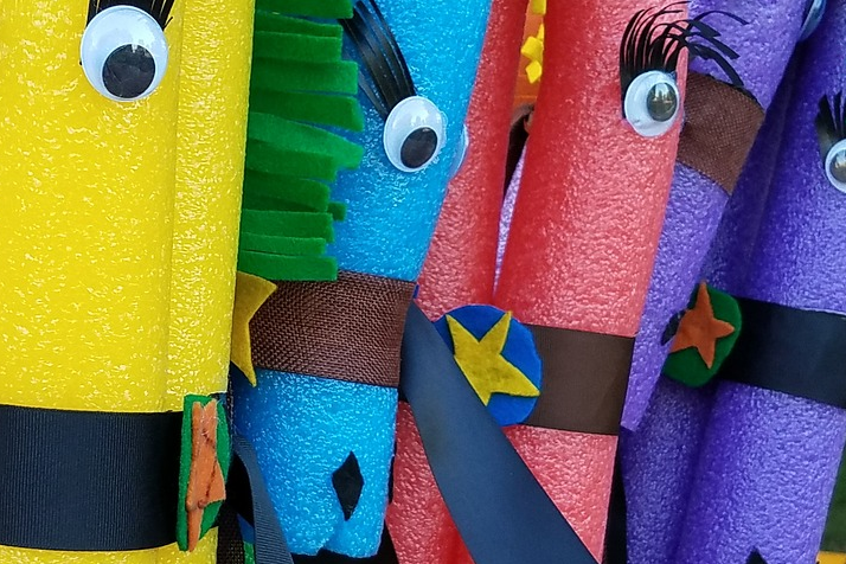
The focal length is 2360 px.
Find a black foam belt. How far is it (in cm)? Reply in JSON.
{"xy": [68, 479], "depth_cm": 76.0}
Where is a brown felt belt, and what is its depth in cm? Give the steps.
Position in the image: (334, 328)
Edge pixels: (251, 334), (404, 324)
Size in pixels = √((404 - 251)² + (334 - 324)²) = 153 px
True size ≈ 5.5 cm
Depth = focal length · true size / size in pixels = 2360 · 5.5 / 153 = 84.8 cm
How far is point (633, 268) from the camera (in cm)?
96.4
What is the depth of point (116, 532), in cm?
76.7
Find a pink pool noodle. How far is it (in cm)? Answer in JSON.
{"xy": [582, 194], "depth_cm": 95.5}
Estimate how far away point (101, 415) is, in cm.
76.0
